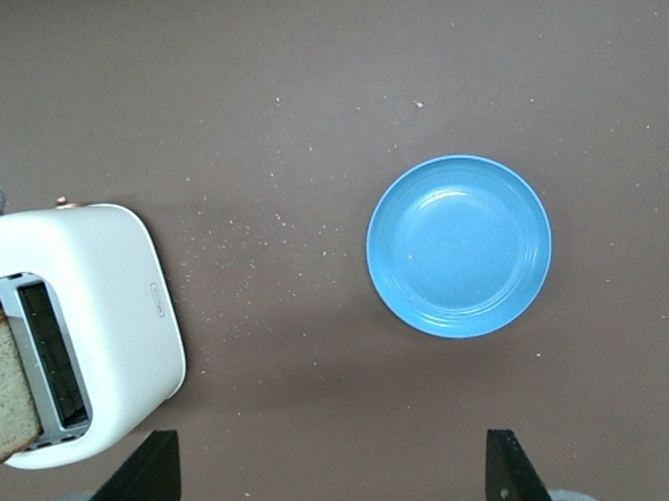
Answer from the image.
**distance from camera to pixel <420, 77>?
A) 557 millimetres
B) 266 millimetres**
A

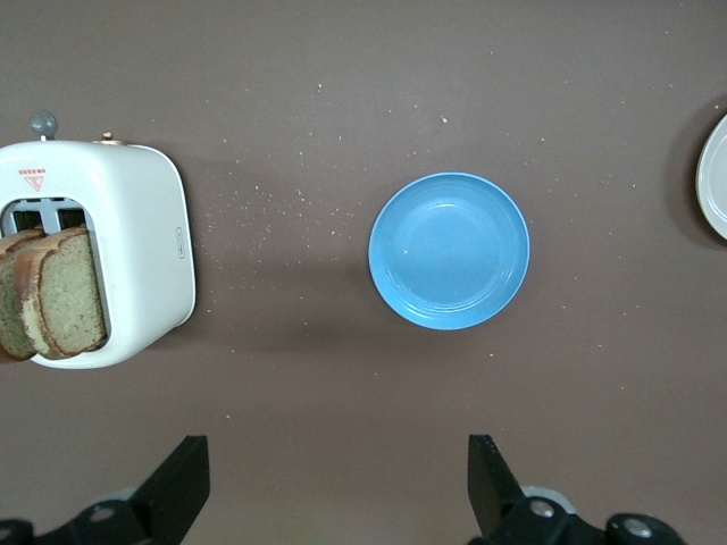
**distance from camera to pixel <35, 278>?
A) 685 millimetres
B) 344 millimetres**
B

